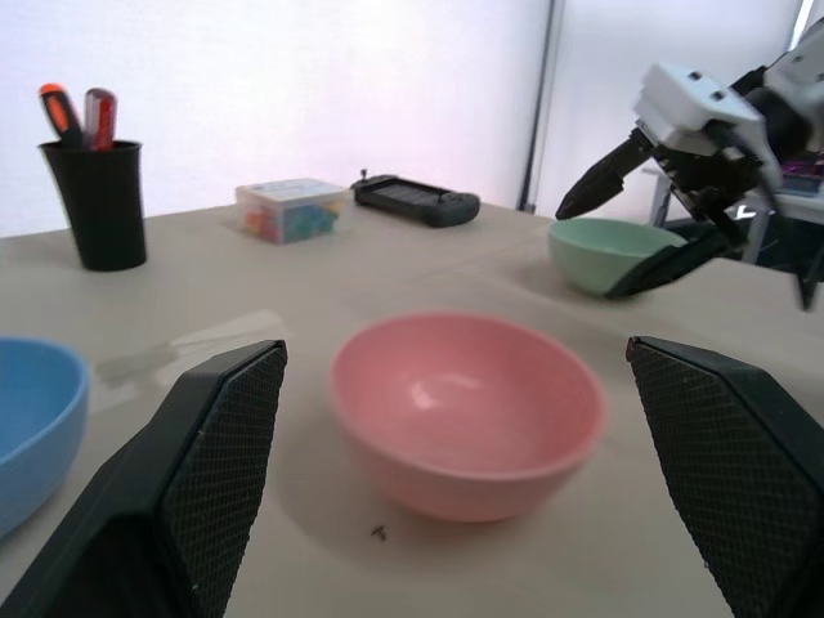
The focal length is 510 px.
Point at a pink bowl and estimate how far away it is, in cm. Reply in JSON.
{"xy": [470, 415], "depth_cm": 30.5}
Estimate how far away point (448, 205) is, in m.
0.711
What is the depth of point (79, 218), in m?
0.492
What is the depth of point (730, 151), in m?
0.261
